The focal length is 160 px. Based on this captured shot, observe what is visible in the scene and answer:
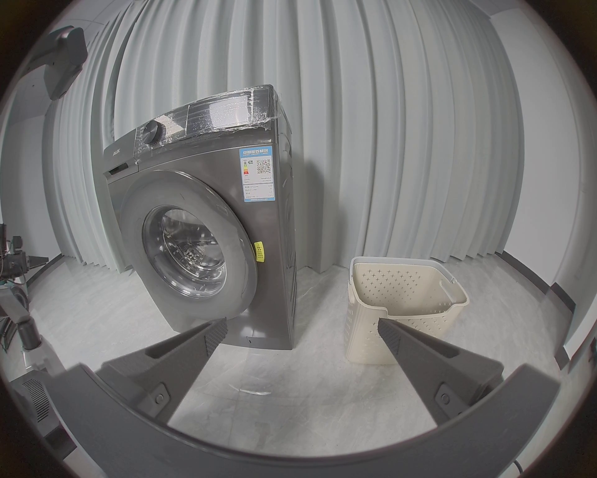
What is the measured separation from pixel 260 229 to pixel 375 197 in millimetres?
778

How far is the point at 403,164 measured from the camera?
31.33 inches

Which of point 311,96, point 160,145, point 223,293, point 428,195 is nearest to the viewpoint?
point 160,145

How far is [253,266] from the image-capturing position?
1.323 ft

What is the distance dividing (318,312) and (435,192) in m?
1.030

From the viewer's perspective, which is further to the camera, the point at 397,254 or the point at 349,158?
the point at 397,254

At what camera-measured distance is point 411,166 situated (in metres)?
0.789

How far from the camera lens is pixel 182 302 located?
471 mm

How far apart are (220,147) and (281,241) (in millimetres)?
242

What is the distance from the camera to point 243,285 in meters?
0.431

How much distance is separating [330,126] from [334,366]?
1.076 m

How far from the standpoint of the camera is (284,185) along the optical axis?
402 mm

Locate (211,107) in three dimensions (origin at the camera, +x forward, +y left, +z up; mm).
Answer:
(249, 178, 264)

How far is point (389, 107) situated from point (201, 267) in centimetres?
115.6

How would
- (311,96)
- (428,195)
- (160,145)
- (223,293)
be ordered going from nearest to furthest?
(160,145) < (223,293) < (311,96) < (428,195)

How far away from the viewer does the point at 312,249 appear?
102.2cm

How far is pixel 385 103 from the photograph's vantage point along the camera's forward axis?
2.102 ft

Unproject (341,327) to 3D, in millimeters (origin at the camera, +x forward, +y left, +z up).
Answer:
(684, -198, -413)

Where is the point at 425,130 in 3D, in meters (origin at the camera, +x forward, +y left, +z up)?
(0.674, -0.723, 0.619)

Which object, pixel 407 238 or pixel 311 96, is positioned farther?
pixel 407 238

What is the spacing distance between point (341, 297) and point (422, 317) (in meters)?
0.520

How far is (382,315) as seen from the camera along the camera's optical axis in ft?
1.229

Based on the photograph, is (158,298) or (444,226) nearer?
(158,298)
